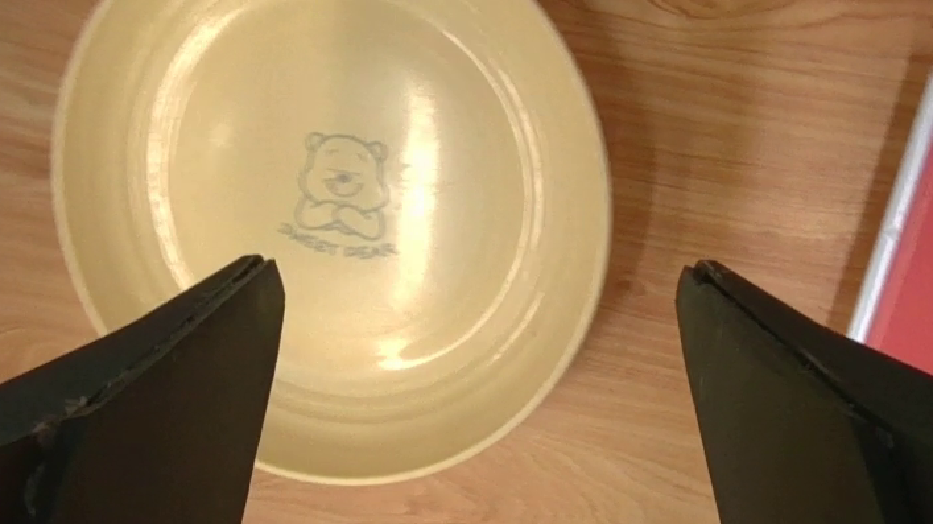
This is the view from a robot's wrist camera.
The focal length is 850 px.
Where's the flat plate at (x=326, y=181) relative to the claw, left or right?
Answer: left
